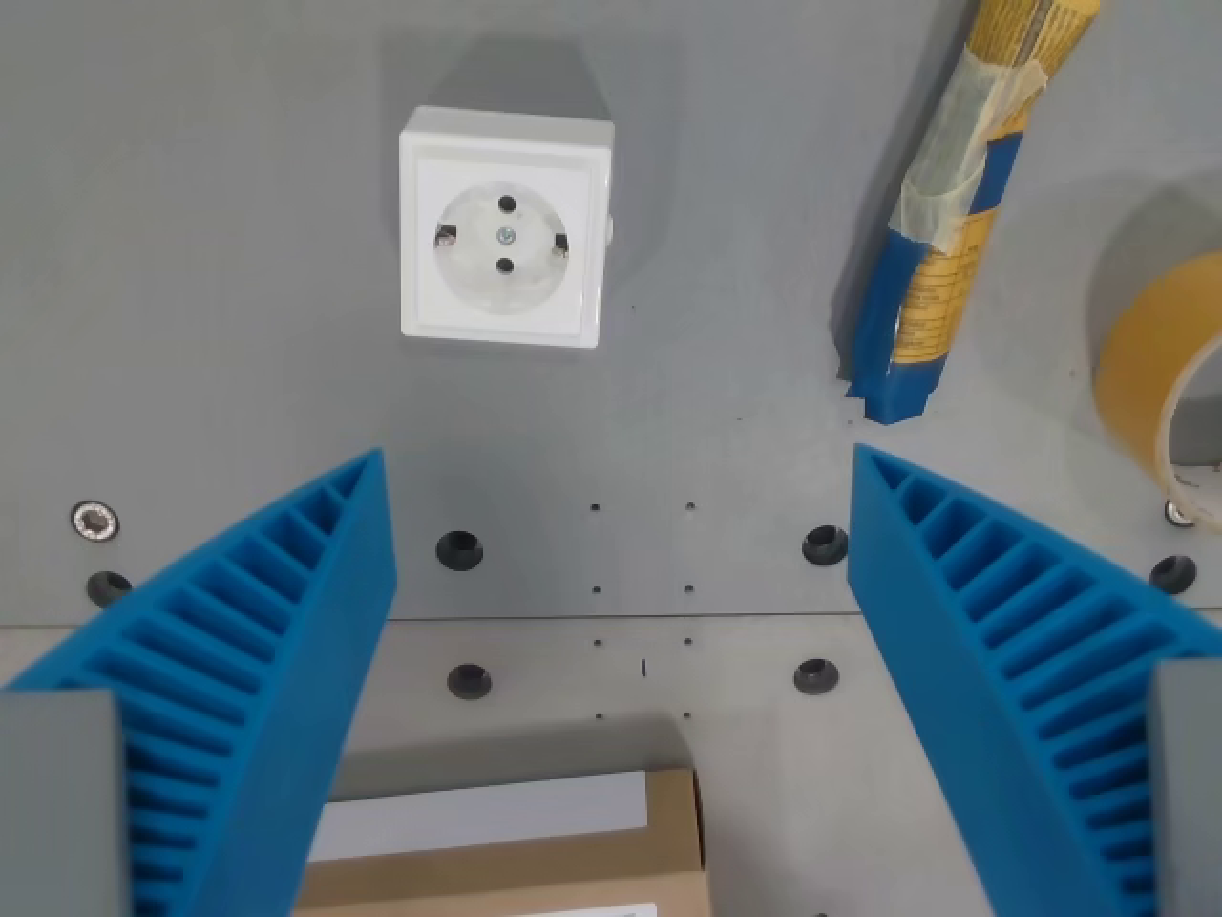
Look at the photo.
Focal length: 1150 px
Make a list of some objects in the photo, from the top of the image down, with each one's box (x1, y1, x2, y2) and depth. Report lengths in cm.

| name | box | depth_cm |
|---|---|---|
| blue and yellow package | [848, 0, 1100, 424] | 36.7 |
| white power socket | [399, 107, 613, 348] | 35.9 |
| yellow tape roll | [1094, 252, 1222, 531] | 38.4 |
| cardboard box | [296, 770, 712, 917] | 45.0 |

